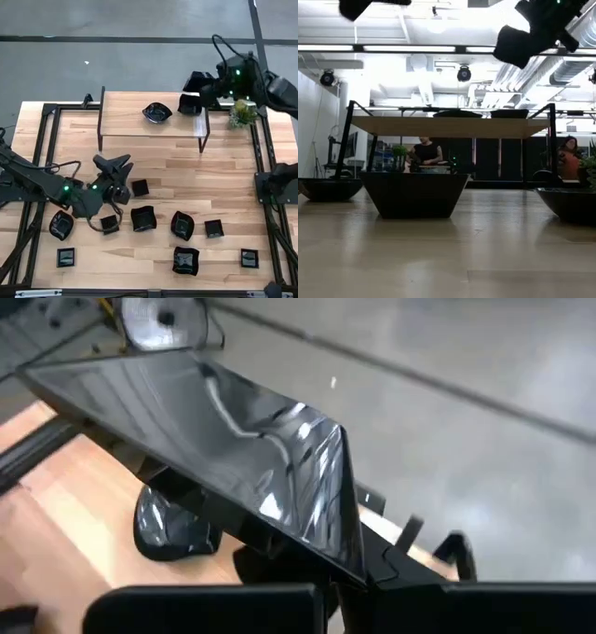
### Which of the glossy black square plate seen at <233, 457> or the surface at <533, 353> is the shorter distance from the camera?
The glossy black square plate seen at <233, 457>.

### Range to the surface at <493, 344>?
1.86 metres.

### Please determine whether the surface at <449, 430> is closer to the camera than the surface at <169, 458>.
No.

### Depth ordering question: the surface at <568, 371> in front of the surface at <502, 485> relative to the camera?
No.

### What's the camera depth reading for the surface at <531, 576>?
1.15 metres.

